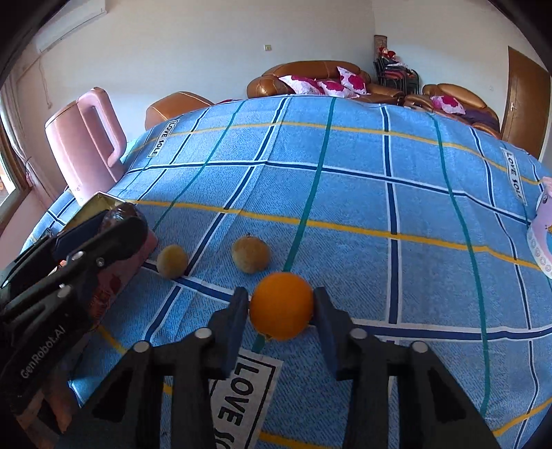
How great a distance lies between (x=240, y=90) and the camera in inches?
78.30

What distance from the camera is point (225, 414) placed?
0.086m

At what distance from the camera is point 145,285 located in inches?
6.06

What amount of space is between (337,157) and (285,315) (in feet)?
0.620

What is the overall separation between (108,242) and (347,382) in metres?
0.148

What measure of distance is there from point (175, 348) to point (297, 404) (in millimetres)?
72

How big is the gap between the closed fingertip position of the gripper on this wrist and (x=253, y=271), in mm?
26

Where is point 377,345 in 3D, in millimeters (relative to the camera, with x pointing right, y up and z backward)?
(37, -40, -66)

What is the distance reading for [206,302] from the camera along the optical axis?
0.139m

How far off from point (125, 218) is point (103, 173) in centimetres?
33.1

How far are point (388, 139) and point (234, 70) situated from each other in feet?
7.986

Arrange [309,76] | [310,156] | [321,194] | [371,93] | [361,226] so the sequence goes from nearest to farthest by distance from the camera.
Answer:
[361,226] < [321,194] < [310,156] < [309,76] < [371,93]

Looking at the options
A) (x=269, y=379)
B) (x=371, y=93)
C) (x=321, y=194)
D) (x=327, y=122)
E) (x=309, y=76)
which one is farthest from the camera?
(x=371, y=93)

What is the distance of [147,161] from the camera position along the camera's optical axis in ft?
1.062

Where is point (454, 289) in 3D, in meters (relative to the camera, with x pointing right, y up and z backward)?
(0.127, -0.037, -0.111)

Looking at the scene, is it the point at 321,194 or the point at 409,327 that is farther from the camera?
the point at 321,194

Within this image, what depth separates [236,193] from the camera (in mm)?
216

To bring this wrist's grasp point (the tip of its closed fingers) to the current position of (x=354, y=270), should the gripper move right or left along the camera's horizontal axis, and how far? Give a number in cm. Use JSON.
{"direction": "right", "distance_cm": 5.2}

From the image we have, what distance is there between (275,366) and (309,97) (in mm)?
342

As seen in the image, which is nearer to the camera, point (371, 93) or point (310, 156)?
point (310, 156)

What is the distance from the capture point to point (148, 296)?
147 mm

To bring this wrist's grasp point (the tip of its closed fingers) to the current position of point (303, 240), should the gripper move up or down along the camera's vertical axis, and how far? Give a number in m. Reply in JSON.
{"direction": "up", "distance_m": 0.034}

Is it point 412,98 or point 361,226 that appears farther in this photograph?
point 412,98

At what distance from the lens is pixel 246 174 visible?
0.762ft

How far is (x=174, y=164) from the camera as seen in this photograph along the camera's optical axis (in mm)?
288

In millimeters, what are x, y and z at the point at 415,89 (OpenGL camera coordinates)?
(2308, 2502, -2336)

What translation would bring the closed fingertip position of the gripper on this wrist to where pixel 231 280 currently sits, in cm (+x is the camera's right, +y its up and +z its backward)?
(-3.5, 0.6, -1.9)
